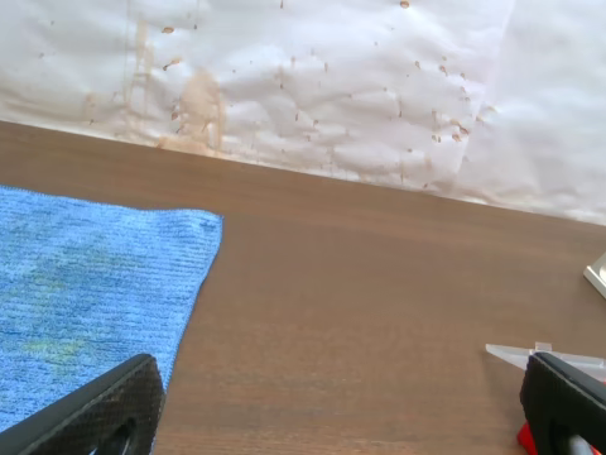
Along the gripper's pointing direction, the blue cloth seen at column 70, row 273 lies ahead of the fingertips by 20.0 centimetres.
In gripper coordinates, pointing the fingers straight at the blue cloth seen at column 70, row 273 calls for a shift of 23.1 centimetres to the left and 11.0 centimetres down.
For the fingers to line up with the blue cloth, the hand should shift 23.1 centimetres to the left.
